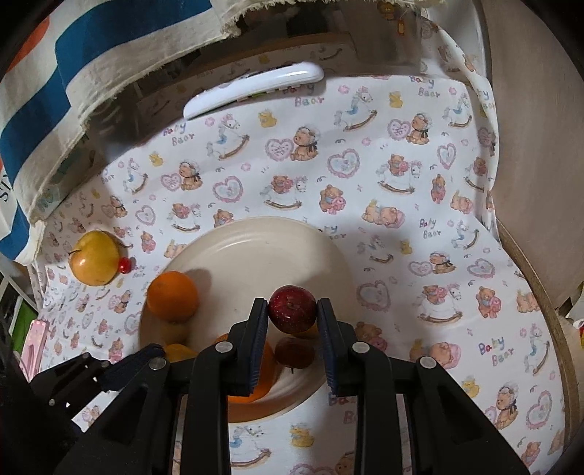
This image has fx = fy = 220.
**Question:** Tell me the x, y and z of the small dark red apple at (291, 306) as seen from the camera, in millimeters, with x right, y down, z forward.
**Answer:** [0, 31, 114]

